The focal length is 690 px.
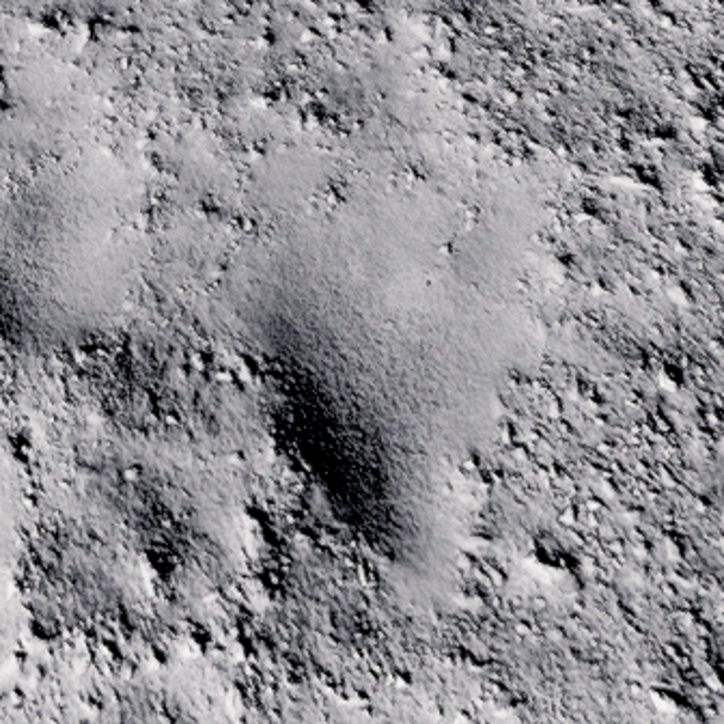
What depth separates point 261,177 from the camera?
3.22 metres

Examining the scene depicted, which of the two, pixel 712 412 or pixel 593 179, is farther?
pixel 593 179

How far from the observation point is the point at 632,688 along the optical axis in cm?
250

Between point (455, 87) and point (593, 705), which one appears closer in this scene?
point (593, 705)

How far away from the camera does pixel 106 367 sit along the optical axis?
319cm

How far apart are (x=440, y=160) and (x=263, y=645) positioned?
2065 mm

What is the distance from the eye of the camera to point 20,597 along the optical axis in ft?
10.2

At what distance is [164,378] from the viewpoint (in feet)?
10.2

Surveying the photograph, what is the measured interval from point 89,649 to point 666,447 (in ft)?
7.60

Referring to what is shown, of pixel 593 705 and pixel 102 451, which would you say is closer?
pixel 593 705

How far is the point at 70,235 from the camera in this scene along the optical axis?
11.0ft

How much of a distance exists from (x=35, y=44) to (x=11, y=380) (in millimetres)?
1753

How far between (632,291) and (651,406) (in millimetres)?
473

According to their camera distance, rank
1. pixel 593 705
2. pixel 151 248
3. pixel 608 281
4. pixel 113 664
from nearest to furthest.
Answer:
pixel 593 705 < pixel 608 281 < pixel 113 664 < pixel 151 248

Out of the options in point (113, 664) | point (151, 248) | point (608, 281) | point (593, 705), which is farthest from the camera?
point (151, 248)

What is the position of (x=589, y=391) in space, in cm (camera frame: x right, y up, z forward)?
(92, -11, 271)

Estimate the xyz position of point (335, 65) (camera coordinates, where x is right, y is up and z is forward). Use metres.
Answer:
(-0.13, 1.46, 3.26)

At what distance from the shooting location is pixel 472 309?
2876 millimetres

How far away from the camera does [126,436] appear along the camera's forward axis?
10.2 ft

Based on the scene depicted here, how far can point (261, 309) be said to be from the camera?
3.08 meters

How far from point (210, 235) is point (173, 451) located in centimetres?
93

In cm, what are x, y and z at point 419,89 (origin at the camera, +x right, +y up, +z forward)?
(27, 131, 314)

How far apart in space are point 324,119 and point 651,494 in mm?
2183
